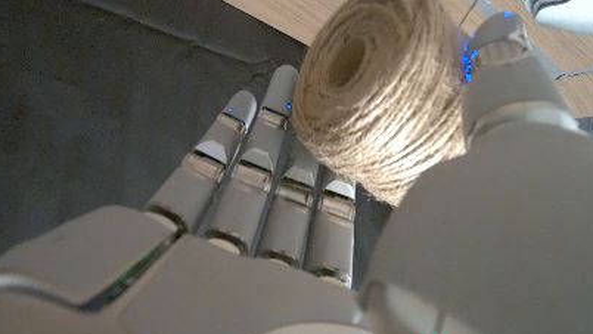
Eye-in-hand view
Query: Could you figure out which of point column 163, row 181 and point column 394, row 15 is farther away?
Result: Point column 163, row 181 is deeper.
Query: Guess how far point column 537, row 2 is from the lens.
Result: 0.197 metres or so.
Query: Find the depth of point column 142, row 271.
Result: Point column 142, row 271 sits about 0.067 metres away.
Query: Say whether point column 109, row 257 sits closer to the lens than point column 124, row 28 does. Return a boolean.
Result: True
